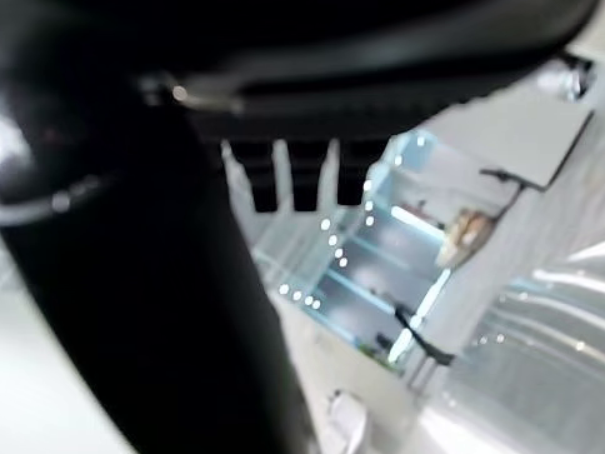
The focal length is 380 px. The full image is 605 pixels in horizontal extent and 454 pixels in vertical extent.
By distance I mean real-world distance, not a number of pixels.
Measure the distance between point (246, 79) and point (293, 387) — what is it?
0.209 ft

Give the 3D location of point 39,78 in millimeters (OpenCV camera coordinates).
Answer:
(-35, -20, 50)

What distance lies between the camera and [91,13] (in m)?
0.04

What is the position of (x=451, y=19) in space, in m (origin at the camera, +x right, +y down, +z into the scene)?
(0.020, -0.027, 0.049)

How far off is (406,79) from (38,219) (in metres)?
0.06

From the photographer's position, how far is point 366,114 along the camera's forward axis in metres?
0.07

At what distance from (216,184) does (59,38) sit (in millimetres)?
28

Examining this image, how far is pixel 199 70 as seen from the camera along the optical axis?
0.05 meters

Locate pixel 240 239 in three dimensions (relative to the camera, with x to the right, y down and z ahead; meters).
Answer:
(-0.011, 0.002, 0.067)

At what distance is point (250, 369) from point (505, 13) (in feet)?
0.23

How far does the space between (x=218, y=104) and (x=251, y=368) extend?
4.8cm

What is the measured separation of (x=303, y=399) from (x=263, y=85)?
0.07m

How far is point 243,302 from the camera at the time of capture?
0.223 feet

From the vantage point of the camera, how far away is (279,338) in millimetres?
80

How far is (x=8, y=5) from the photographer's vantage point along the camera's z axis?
44 millimetres

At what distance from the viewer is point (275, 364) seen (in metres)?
0.08

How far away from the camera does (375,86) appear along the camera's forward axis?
2.42 inches

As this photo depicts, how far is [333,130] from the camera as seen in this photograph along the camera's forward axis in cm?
7.8
